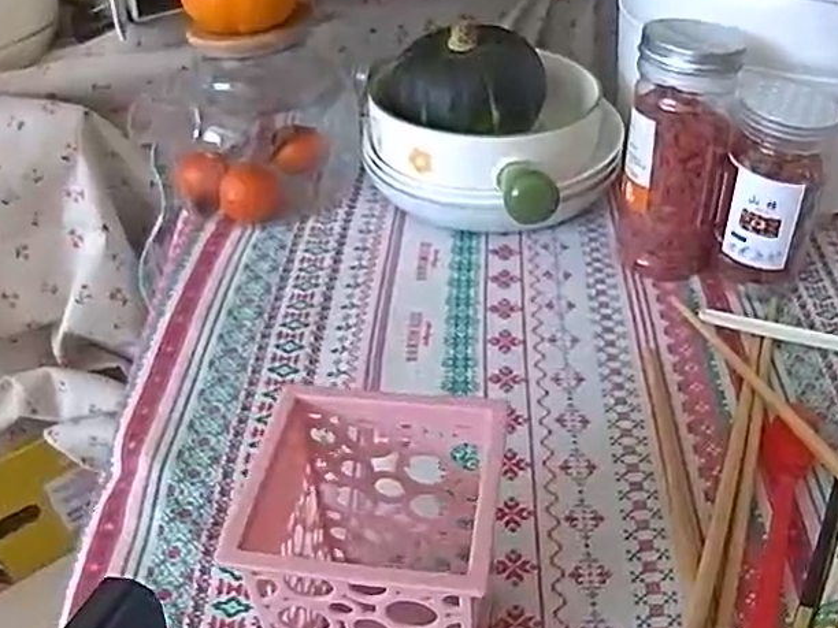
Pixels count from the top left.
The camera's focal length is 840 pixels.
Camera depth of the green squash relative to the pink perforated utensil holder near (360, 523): farther.
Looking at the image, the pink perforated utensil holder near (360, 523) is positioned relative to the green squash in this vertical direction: down.
